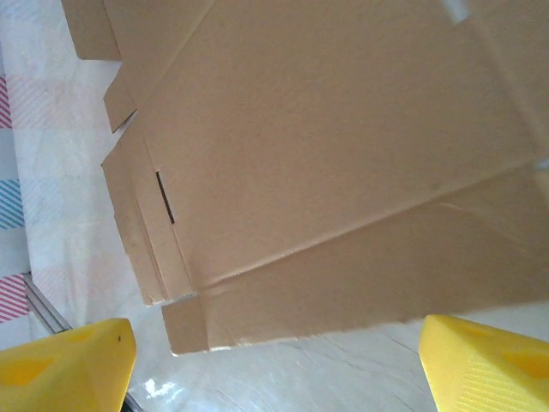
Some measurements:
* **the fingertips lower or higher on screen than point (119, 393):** higher
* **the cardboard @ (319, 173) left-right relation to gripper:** right
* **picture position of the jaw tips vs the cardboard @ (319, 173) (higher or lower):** lower
